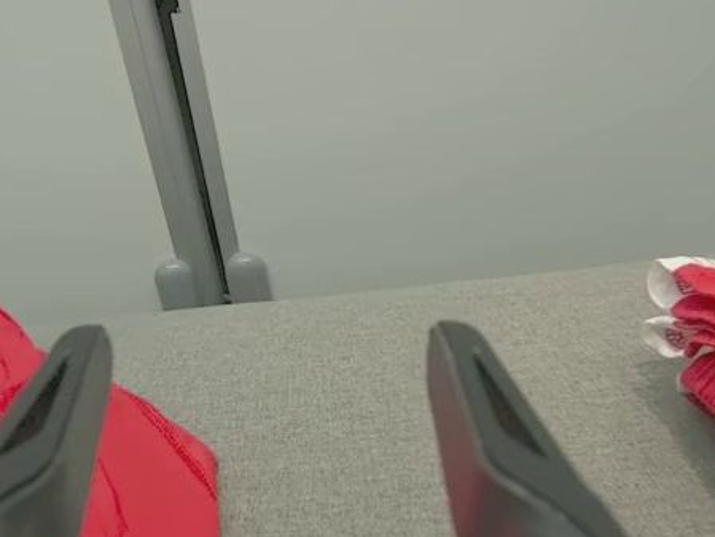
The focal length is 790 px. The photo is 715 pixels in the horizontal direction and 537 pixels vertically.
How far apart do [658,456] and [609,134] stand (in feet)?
1.467

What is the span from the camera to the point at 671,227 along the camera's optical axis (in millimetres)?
719

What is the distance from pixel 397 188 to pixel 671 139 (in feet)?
0.743

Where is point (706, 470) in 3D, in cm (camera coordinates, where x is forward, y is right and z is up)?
(27.0, 10.9, -6.4)

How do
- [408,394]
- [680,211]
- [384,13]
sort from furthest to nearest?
1. [680,211]
2. [384,13]
3. [408,394]

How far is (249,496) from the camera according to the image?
274mm

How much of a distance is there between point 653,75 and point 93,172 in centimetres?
47.8

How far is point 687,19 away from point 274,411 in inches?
19.30

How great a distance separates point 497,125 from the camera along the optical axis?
66.8 cm

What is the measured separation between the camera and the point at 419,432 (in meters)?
0.297

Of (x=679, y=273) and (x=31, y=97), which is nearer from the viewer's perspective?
(x=679, y=273)

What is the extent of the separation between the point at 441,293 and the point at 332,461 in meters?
0.133

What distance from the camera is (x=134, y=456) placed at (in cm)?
26.9

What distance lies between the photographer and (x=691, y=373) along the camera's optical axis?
0.883ft

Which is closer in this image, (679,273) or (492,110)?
(679,273)

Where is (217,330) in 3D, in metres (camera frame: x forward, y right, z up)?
(0.385, -0.070, -0.031)

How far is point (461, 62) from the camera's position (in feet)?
2.098

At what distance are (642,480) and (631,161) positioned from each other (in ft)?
1.537

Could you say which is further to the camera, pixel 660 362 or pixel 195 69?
pixel 195 69

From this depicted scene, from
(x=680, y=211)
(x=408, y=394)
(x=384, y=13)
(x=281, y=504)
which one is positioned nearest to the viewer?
(x=281, y=504)

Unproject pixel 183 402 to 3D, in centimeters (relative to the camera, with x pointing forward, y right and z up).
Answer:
(32.8, -7.4, -5.7)

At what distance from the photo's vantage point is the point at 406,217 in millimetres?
711

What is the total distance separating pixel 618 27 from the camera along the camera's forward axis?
2.063 feet
